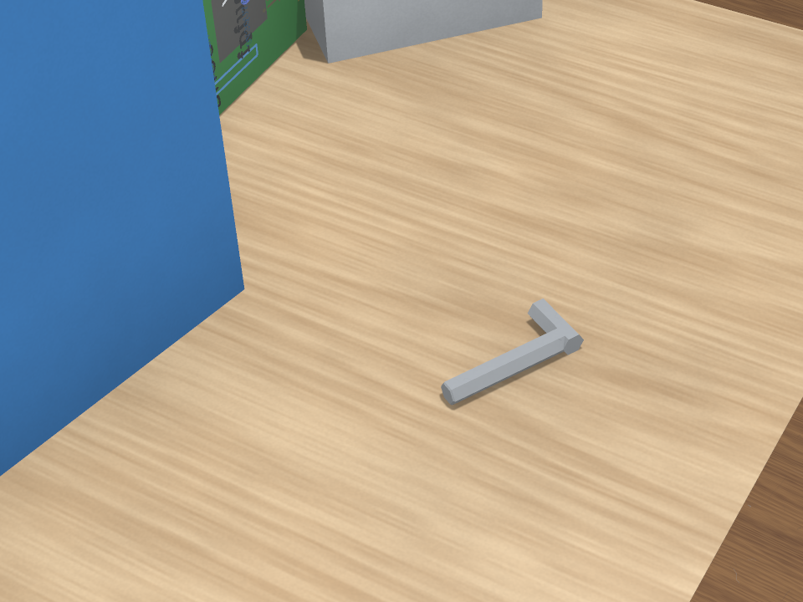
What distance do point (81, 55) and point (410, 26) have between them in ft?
0.547

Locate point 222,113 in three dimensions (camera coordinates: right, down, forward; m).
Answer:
(-0.051, -0.054, 0.457)

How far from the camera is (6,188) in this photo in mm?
323

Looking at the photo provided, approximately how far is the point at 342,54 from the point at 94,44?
0.509 feet

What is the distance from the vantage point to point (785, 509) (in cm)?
153.3

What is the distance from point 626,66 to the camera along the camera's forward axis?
466mm

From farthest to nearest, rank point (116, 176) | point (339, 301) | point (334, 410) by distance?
point (339, 301)
point (334, 410)
point (116, 176)

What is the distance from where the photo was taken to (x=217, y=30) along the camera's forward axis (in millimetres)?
440

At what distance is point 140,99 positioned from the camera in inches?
13.48

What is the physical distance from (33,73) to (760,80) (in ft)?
0.746

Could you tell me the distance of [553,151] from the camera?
43.9 cm

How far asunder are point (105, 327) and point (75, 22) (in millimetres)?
79

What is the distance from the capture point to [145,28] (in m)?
0.334

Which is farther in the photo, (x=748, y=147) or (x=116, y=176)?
(x=748, y=147)

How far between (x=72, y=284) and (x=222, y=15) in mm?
117

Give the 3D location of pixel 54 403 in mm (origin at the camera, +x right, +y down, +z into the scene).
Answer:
(-79, 23, 365)

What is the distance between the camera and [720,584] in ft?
4.835

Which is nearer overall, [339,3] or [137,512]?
[137,512]

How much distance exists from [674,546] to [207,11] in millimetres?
194

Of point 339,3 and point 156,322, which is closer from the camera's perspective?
point 156,322

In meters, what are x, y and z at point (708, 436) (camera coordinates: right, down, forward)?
(0.070, 0.031, 0.362)

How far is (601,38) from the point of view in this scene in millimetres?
477

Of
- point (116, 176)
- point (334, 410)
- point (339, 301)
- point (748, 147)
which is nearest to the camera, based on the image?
point (116, 176)
